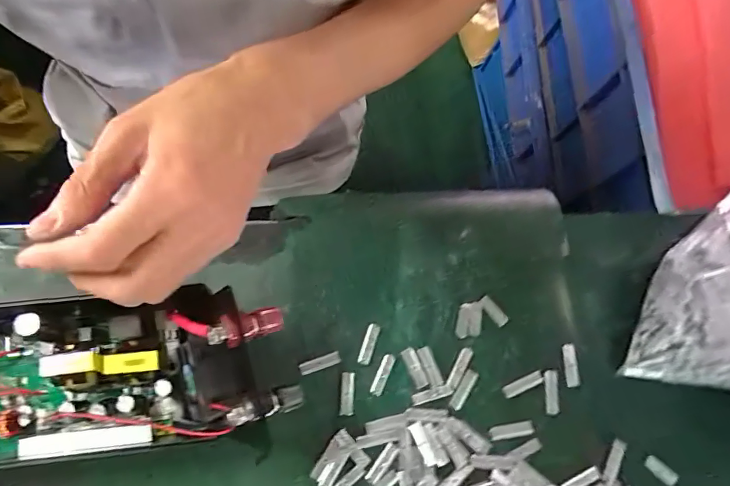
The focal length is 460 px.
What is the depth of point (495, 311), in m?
0.357
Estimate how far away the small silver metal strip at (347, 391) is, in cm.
34.3
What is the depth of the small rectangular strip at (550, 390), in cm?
35.0
